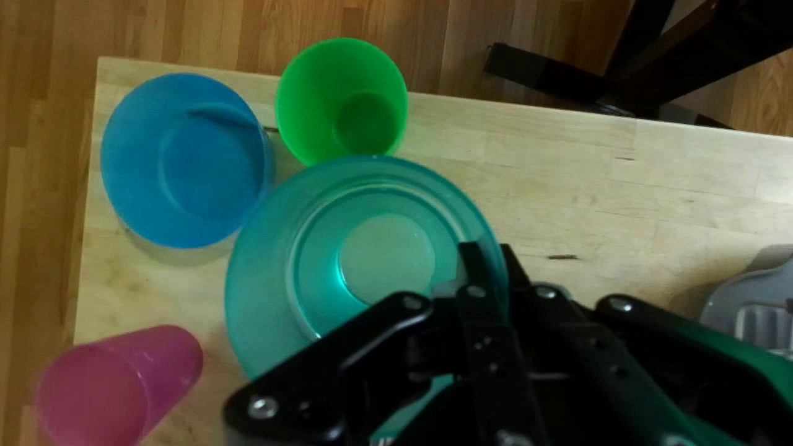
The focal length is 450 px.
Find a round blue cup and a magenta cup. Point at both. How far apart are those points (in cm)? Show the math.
Round blue cup: pixel (188, 166), depth ≈ 35.4 cm
Magenta cup: pixel (116, 381), depth ≈ 28.4 cm
Difference across the image ≈ 14.4 cm
Depth difference = 35.4 − 28.4 = 7.0 cm
Straight-line distance = √(difference across the image² + depth difference²) = √(14.4² + 7.0²) = 16.0 cm
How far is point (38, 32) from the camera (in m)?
1.33
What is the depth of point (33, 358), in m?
1.37
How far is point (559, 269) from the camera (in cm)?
33.1
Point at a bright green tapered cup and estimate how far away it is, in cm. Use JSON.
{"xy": [342, 91], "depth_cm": 31.3}
